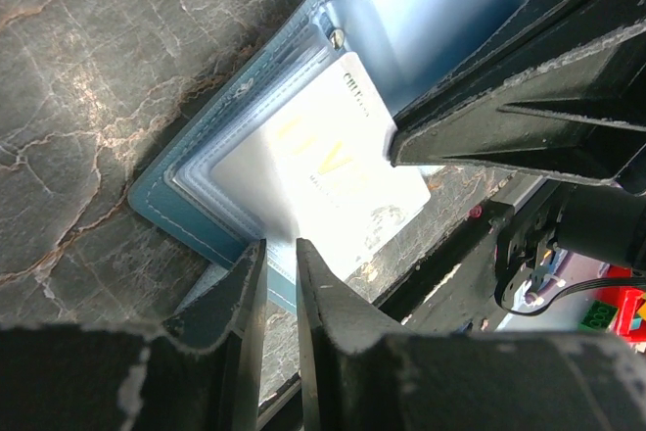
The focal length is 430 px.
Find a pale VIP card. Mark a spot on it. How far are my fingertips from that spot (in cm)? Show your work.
Where the fingertips would meet: pixel (280, 250), depth ≈ 14.9 cm
Pale VIP card: pixel (305, 173), depth ≈ 13.8 cm
Ahead = object depth - fingertip depth = 13.8 - 14.9 = -1.1 cm
Right of the fingertips ≈ 0.9 cm
Down from the fingertips ≈ -2.6 cm
Distance = √(ahead² + right² + down²) = √((-1.1)² + 0.9² + (-2.6)²) = 3.0 cm
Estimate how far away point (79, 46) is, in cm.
10.1
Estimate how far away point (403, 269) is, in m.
0.234
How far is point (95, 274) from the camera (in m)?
0.119
